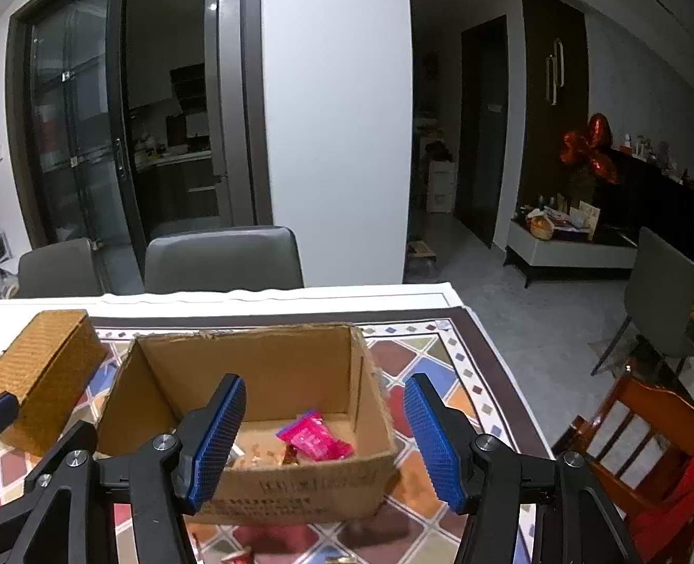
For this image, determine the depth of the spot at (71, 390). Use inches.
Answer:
13.3 inches
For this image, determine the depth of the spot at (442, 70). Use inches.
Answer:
118.1 inches
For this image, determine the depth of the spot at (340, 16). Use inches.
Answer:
36.8 inches
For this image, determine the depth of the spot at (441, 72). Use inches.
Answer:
118.9 inches
